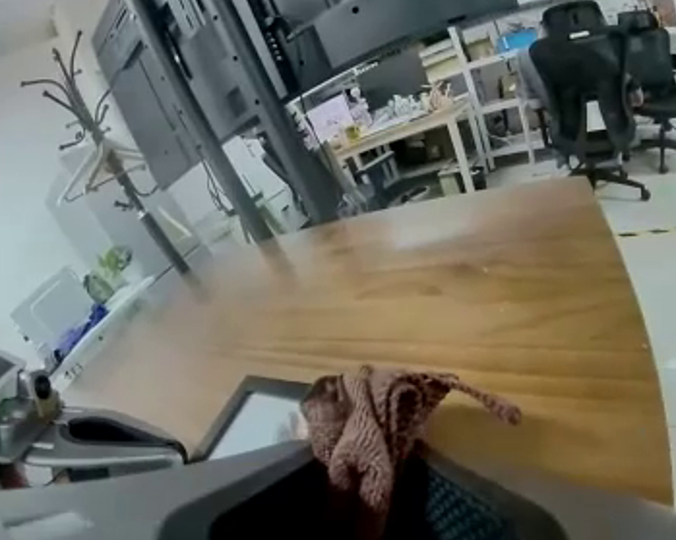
depth of the cloth at (368,424): 8.2 centimetres
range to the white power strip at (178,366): not in this picture
the spot at (500,167) range from camera: 256.9 centimetres
sensor-to-spot at (535,419) distance: 11.6 centimetres
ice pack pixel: no ice pack visible
